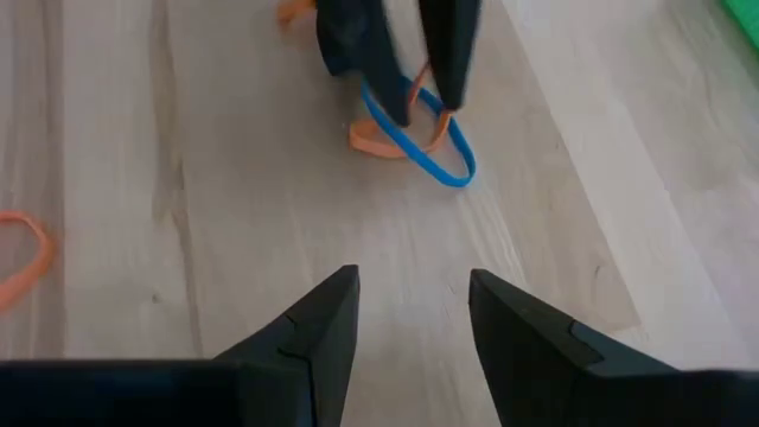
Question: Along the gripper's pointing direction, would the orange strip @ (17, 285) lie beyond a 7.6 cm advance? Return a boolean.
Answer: False

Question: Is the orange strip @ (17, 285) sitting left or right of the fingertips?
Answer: left

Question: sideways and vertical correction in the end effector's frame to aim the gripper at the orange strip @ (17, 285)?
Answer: Left by 15.1 cm and down by 2.1 cm

